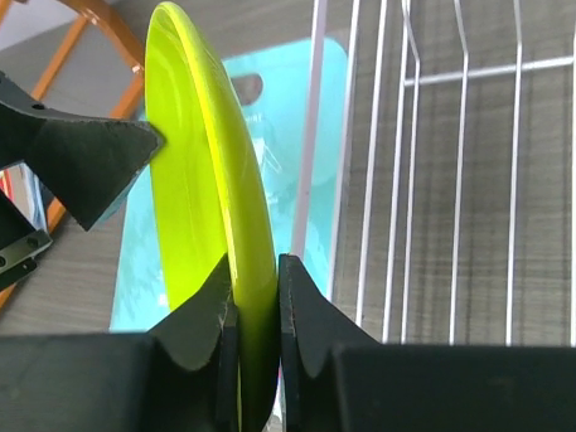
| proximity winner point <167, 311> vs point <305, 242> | Point <305, 242>. |
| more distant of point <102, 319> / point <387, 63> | Point <102, 319>. |
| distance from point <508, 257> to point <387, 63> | 16.5cm. |
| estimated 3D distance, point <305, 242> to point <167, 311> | 16.0cm. |
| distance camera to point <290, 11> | 42.8cm. |
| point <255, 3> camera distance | 45.5cm. |
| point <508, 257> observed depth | 30.1cm. |
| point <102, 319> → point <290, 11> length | 35.4cm. |
